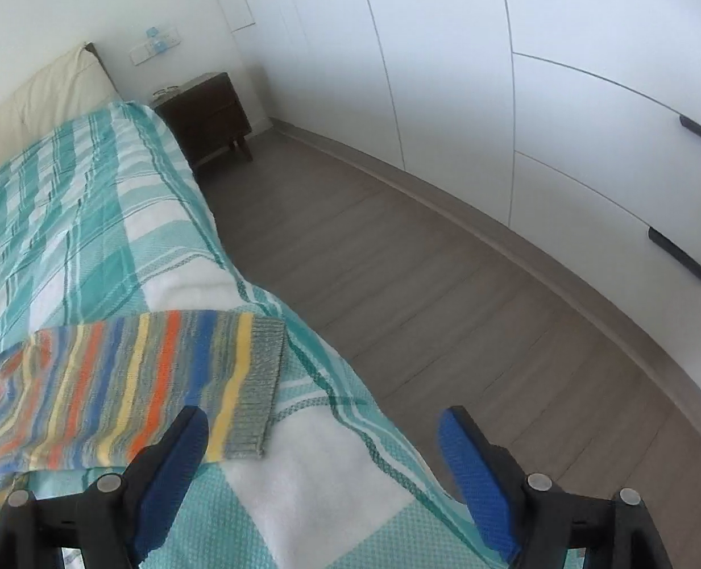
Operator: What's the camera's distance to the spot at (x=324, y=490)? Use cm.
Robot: Somewhere near 15.1 centimeters.
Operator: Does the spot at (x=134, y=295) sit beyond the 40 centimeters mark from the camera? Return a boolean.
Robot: false
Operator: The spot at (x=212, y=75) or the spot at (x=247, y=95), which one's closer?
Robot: That's the spot at (x=212, y=75).
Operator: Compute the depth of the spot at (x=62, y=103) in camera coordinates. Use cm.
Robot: Estimated at 98.2 centimeters.
